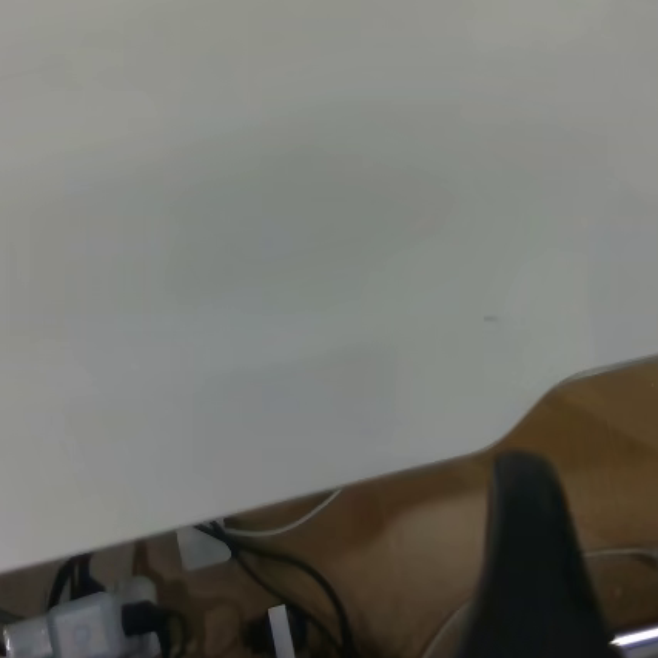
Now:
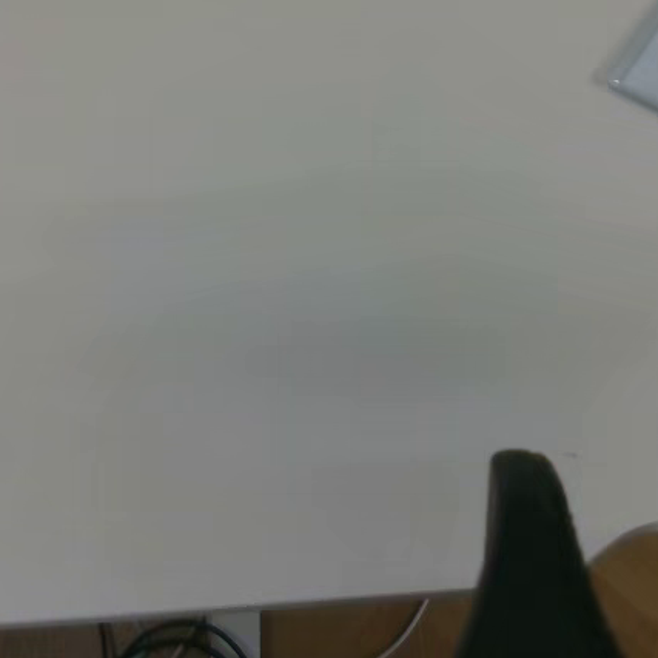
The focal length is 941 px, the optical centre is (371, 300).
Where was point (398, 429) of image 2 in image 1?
[311, 319]
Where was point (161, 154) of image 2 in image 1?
out of view
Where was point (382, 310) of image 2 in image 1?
[276, 193]
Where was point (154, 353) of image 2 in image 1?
[36, 277]
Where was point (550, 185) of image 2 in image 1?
[436, 26]
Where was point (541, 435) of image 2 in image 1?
[458, 302]
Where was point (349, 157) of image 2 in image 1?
[211, 23]
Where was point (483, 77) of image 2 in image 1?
out of view
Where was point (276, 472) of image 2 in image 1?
[191, 384]
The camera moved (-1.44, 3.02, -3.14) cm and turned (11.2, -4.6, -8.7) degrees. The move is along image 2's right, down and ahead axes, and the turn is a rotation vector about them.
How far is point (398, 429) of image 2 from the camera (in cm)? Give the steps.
In image 1: (311, 319)
Lens distortion: small
With the camera's turn undone = (311, 319) rotated by (-11.2, 4.6, 8.7) degrees = (370, 501)
Disparity in y = 501 − 429 = 72 px
Pixels from centre = 501 − 300 = 201 px
Depth = (focal length × move down − pixels from centre × move ahead) / disparity = (941 × 3.02 − 201 × (-3.14)) / 72 = (2841.82 − (-631.14)) / 72 = 3472.96 / 72 = 48.2 cm
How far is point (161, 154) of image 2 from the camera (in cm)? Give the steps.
In image 1: out of view, so can't triangulate
Depth ≈ 55.9 cm
